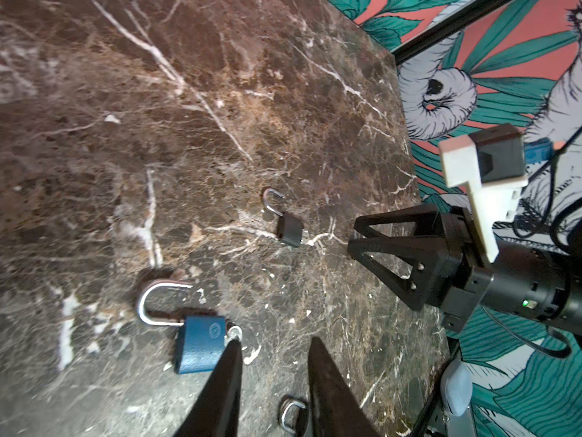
Between the blue padlock near (200, 348) and the key near (234, 332), what's the distance? Use centimeters.
Answer: Somewhere around 3.5cm.
Which of these is closer to the viewer: the point at (53, 409) or the small black padlock near (291, 228)?
Answer: The point at (53, 409) is nearer.
how far away is the blue padlock near (200, 348) from the camera in this shot
Use centimeters.
Answer: 18.2cm.
From the camera's point of view, which is nearer: the point at (347, 157) or the key near (234, 332)?
Answer: The nearer one is the key near (234, 332).
Find the distance between the point at (29, 328) and the camera. Use centimeters.
Answer: The point at (29, 328) sits about 12.8cm away.
what depth is the point at (342, 60) at
Use centimeters.
Answer: 43.6cm from the camera.
